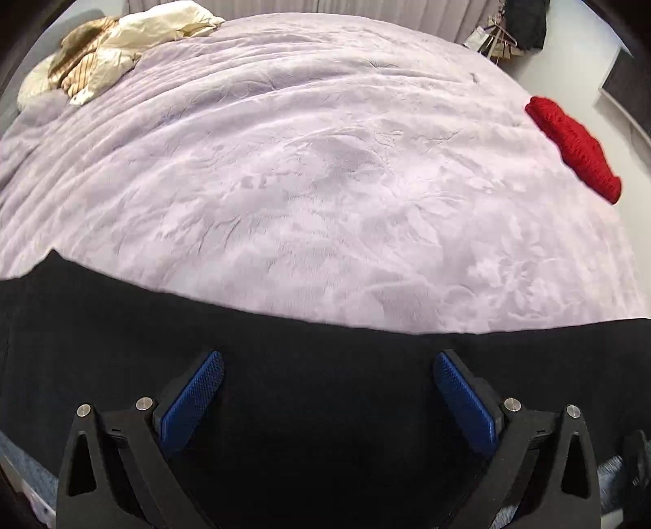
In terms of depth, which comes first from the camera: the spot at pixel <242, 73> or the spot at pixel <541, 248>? That's the spot at pixel <541, 248>.
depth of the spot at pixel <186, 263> 0.138 m.
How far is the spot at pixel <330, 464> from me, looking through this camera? That's 0.105 m.
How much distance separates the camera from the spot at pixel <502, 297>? Close to 0.145 m.
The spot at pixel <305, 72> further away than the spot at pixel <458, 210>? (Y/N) Y
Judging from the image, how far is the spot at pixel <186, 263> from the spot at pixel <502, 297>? About 0.211 m apart.
